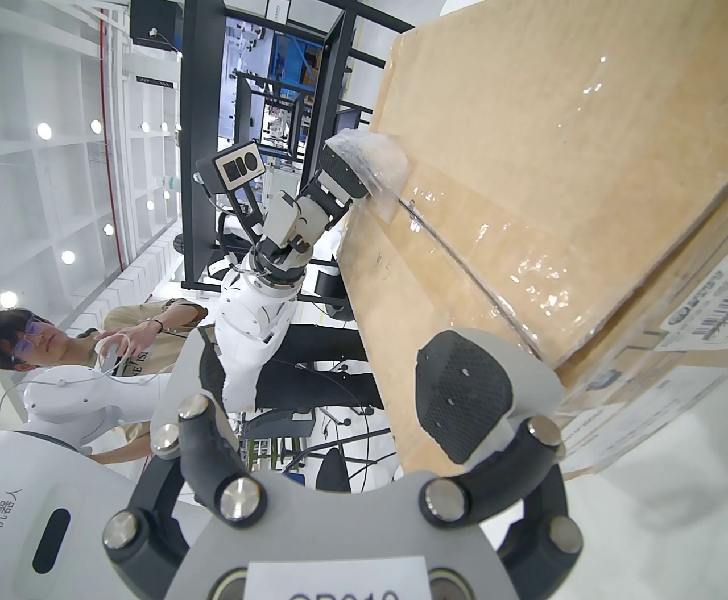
Which one's nearer, the spot at pixel <461, 280> or the spot at pixel <432, 419>? Tell me briefly. -> Going with the spot at pixel <432, 419>.
Estimate the camera's range to the spot at pixel <616, 534>. No need to be exact. Tell me briefly. -> It's about 183 millimetres away.
Estimate the camera's range to the spot at pixel <362, 289>. No need to be exact. Tell me briefly. -> Close to 266 millimetres.
Where along the depth axis is the spot at pixel <590, 80>, counting from the camera? No need to be exact. Tell me briefly. -> The depth is 79 millimetres.
Need the farther of the spot at pixel <455, 134> and the spot at pixel <594, 121> from the camera. Tell me briefly. -> It's the spot at pixel <455, 134>.
need distance the spot at pixel <455, 134> to the spot at pixel <362, 289>
No need to be exact. Tell me briefly. -> approx 153 millimetres
In three-dimensional space, how far apart are the spot at pixel <461, 280> and the spot at pixel <590, 80>? No need to be exact. Tell me briefly. -> Best guess: 86 millimetres.
Taking depth into account, what's the distance between the spot at pixel <594, 121> and the spot at pixel <616, 534>? No need to be exact. Tell me briefly. -> Roughly 278 millimetres.
